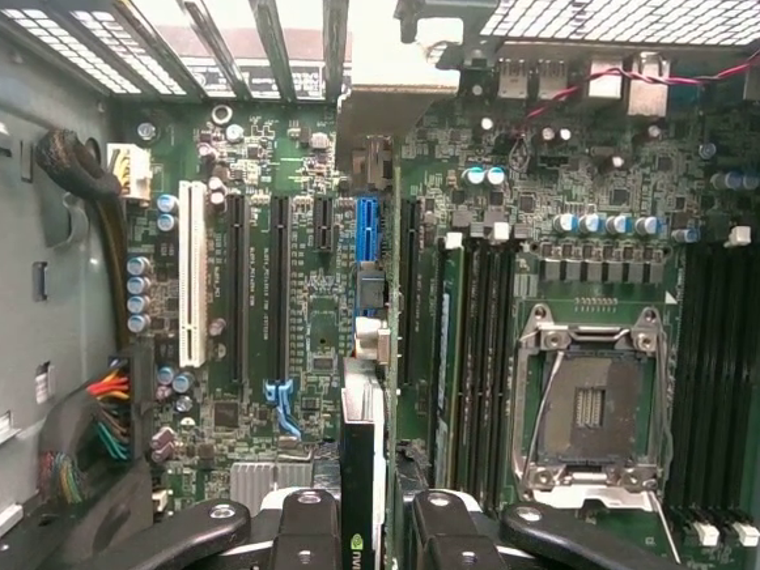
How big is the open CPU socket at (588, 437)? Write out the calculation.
True span ≈ 8.7 cm
Endpoints: (586, 499), (593, 325)
Apparent span = √((593 - 586)² + (499 - 325)²) = 174 px
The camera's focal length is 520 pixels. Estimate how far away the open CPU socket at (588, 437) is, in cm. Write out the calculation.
Distance from the camera = focal length × true span / apparent span = 520 × 8.7 / 174 = 26.0 cm
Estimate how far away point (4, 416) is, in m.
0.172
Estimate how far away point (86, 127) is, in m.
0.221
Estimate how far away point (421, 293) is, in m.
0.252
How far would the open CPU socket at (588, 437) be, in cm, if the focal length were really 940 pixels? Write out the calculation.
Distance from the camera = focal length × true span / apparent span = 940 × 8.7 / 174 = 47.0 cm
